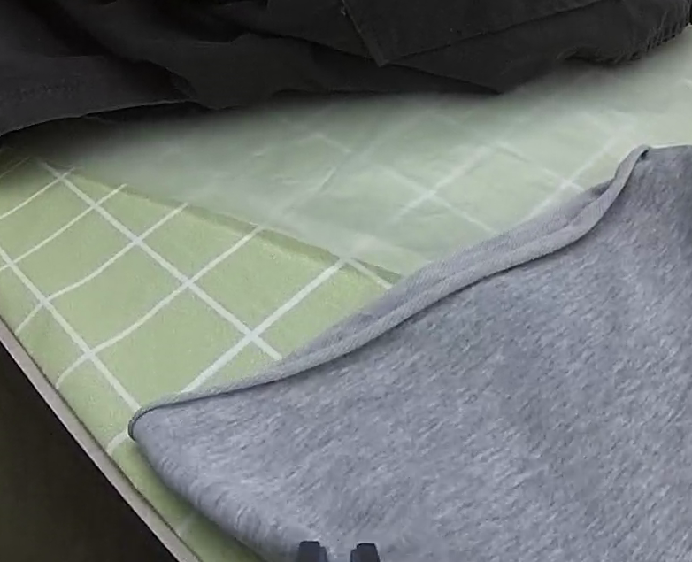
<question>Find the distance between the grey trousers at (646, 396) and the camera. A rough figure will do. Tell me briefly.</question>
<answer>Somewhere near 211 millimeters.</answer>
<question>Need depth of the green checked sheet at (124, 281) from the camera. A rough figure will do. Tell me briefly.</question>
<answer>It's 272 millimeters away.</answer>
<question>Which is the more faraway one, point (349, 127) or point (305, 303)? Tell me briefly.</question>
<answer>Point (349, 127) sits farther back.</answer>
<question>What's the range from the camera to point (619, 359)? A rough figure will do. Tell me briefly.</question>
<answer>It's roughly 221 millimeters from the lens.</answer>
<question>Compared with point (77, 531), is point (403, 296) farther from the camera? Answer yes or no.</question>
<answer>No</answer>
